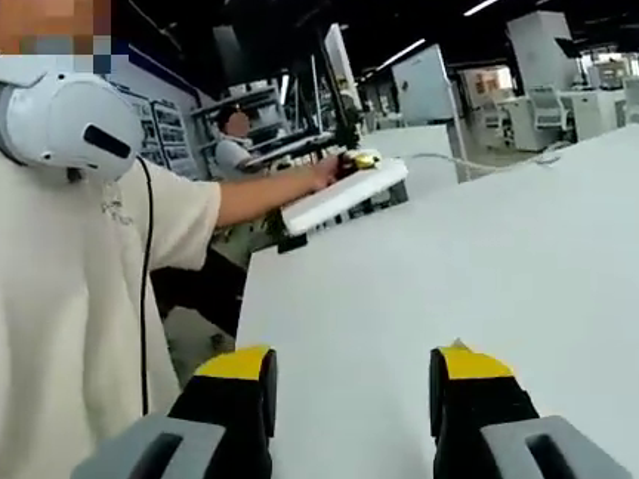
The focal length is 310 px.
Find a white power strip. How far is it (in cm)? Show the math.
Position in the image: (305, 213)
Edge pixels: (286, 224), (404, 165)
Size in the image = sqrt((404 - 286)**2 + (224 - 165)**2) = 132 px
Real size ~ 23.2 cm
Depth = focal length * real size / size in the image = 310 * 23.2 / 132 = 54.5 cm
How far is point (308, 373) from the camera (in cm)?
20.3
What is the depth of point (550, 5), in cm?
419.2
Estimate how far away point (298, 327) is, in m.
0.26
